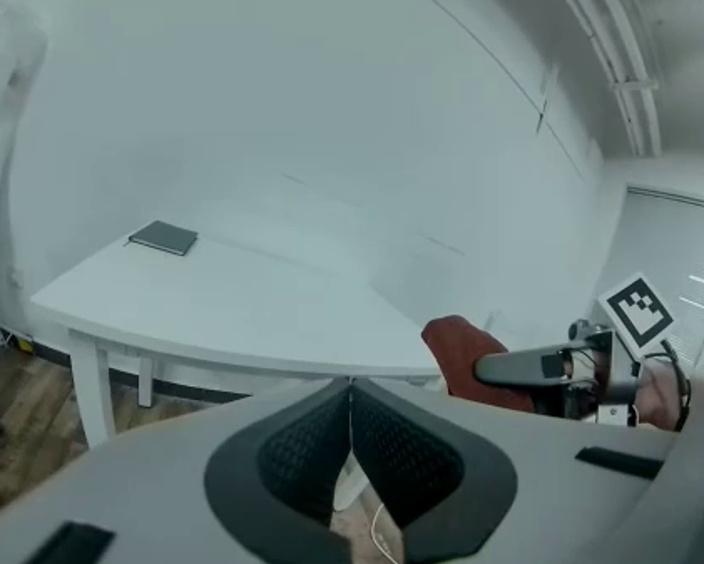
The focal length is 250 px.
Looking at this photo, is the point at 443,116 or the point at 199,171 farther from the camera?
the point at 443,116

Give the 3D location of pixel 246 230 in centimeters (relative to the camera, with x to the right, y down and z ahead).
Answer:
(-41.4, -20.0, 93.4)

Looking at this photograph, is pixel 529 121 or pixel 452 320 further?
pixel 529 121

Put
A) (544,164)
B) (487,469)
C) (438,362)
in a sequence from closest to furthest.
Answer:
(487,469) → (438,362) → (544,164)

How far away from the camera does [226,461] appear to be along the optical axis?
0.06 metres

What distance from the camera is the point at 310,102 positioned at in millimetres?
852

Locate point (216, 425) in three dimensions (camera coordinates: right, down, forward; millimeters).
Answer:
(-42, 46, 69)

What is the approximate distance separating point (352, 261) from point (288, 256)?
294mm

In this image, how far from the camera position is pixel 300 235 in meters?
1.03

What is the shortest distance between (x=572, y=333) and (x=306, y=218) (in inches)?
37.62

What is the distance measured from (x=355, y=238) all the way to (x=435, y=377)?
693mm

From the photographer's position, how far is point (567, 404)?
0.19 metres

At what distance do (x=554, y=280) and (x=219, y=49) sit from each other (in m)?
2.94

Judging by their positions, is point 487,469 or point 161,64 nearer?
point 487,469

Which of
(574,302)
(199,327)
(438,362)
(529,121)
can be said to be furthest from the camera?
(574,302)

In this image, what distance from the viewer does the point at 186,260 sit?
63.1 centimetres

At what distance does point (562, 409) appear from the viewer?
18.9cm

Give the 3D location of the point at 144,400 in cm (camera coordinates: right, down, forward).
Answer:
(-96.6, 57.3, 94.1)

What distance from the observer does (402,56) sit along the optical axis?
90.0 cm

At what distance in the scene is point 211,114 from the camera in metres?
0.73

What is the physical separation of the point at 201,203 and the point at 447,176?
3.806ft

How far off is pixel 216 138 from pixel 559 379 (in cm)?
108.6

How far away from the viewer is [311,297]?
77.2 centimetres
